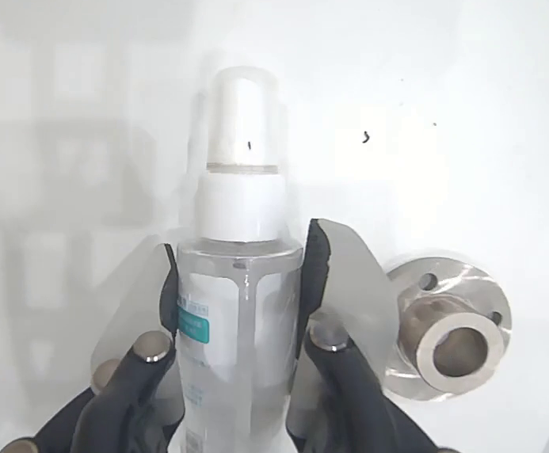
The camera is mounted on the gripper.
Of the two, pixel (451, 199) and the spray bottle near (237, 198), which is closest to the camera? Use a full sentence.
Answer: Out of pixel (451, 199) and the spray bottle near (237, 198), closest to the camera is the spray bottle near (237, 198).
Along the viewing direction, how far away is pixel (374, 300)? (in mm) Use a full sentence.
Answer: Pixel (374, 300) has a depth from the camera of 97 millimeters.
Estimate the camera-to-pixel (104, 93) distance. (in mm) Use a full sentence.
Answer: Relative to the camera, pixel (104, 93) sits at a depth of 134 millimeters.
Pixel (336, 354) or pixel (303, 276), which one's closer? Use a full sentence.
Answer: Out of pixel (303, 276) and pixel (336, 354), closest to the camera is pixel (336, 354).
